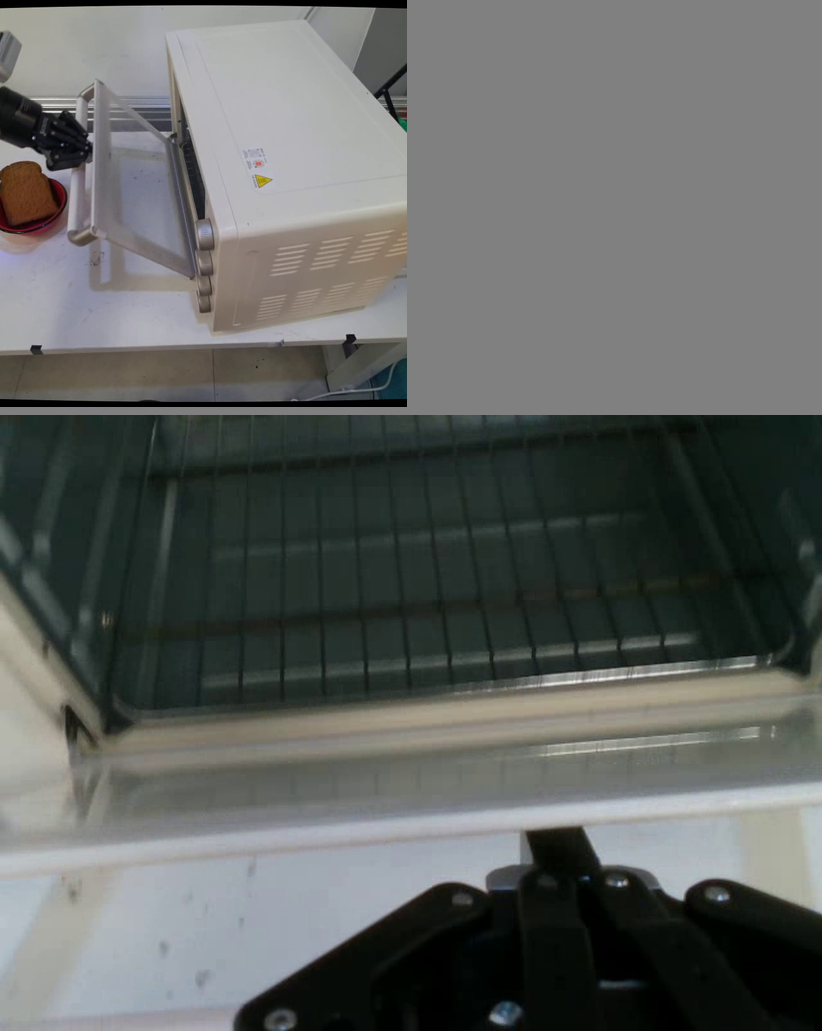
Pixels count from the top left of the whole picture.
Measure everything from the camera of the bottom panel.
- spatial distance the surface at (327, 987) to the surface at (455, 926): 2.5 cm
- distance from the surface at (412, 924) to the surface at (431, 904): 0.7 cm
- the surface at (455, 926) camera range: 12.5 cm
- distance camera to the surface at (327, 987): 10.9 cm
- depth of the surface at (439, 924): 12.6 cm
- the surface at (412, 924) observed depth: 12.6 cm
